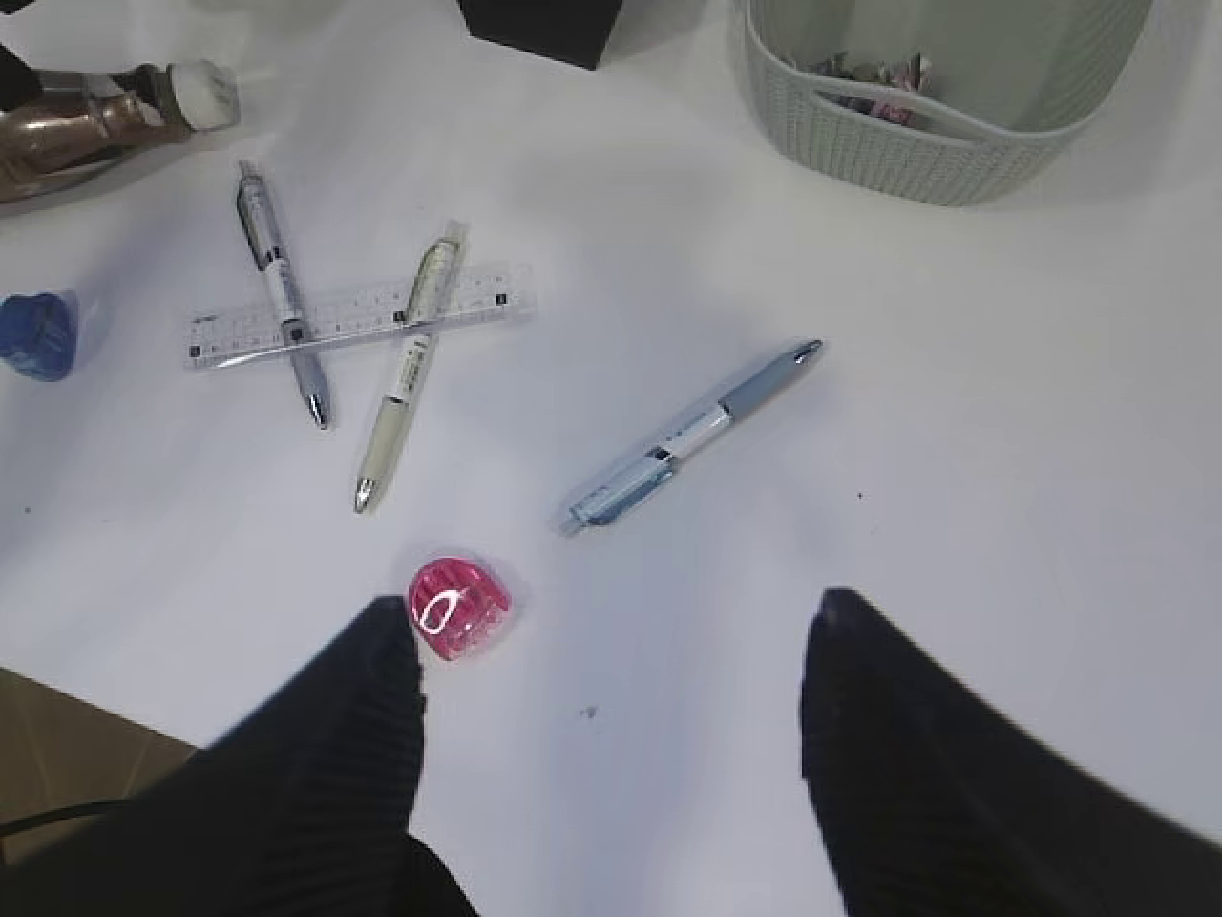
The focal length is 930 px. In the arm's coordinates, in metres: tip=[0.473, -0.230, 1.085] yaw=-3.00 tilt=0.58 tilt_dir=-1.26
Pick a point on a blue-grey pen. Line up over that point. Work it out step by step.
Blue-grey pen: at (642, 478)
Where the gripper would land: (669, 577)
Offset right in the picture ≈ -0.011 m
Offset up in the picture ≈ 0.044 m
Picture right, in the arm's axes = (cos(yaw), sin(yaw)) = (cos(-3.00), sin(-3.00)) = (-0.990, -0.141)
Picture up, in the arm's axes = (-sin(yaw), cos(yaw)) = (0.141, -0.990)
Move = offset right · picture right + offset up · picture up = -0.011 · (-0.990, -0.141) + 0.044 · (0.141, -0.990) = (0.017, -0.042) m
Goal = tip + move = (0.473, -0.230) + (0.017, -0.042) = (0.490, -0.272) m
Distance to move = √(0.017² + (-0.042)²) = 0.045 m
Lined up already (within 0.02 m)? 0.045 ≥ 0.02, so no
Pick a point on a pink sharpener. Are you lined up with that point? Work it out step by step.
Pink sharpener: at (455, 600)
Where the gripper would land: (669, 577)
Offset right in the picture ≈ -0.092 m
Offset up in the picture ≈ -0.009 m
Picture right, in the arm's axes = (cos(yaw), sin(yaw)) = (cos(-3.00), sin(-3.00)) = (-0.990, -0.141)
Picture up, in the arm's axes = (-sin(yaw), cos(yaw)) = (0.141, -0.990)
Move = offset right · picture right + offset up · picture up = -0.092 · (-0.990, -0.141) + (-0.009) · (0.141, -0.990) = (0.090, 0.022) m
Goal = tip + move = (0.473, -0.230) + (0.090, 0.022) = (0.563, -0.208) m
Distance to move = √(0.090² + 0.022²) = 0.093 m
Lined up (within 0.02 m)? 0.093 ≥ 0.02, so no
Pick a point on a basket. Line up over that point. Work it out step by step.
Basket: at (1024, 67)
Where the gripper would land: (669, 577)
Offset right in the picture ≈ 0.175 m
Offset up in the picture ≈ 0.242 m
Picture right, in the arm's axes = (cos(yaw), sin(yaw)) = (cos(-3.00), sin(-3.00)) = (-0.990, -0.141)
Picture up, in the arm's axes = (-sin(yaw), cos(yaw)) = (0.141, -0.990)
Move = offset right · picture right + offset up · picture up = 0.175 · (-0.990, -0.141) + 0.242 · (0.141, -0.990) = (-0.139, -0.264) m
Goal = tip + move = (0.473, -0.230) + (-0.139, -0.264) = (0.334, -0.494) m
Distance to move = √((-0.139)² + (-0.264)²) = 0.298 m
Lined up already (within 0.02 m)? 0.298 ≥ 0.02, so no
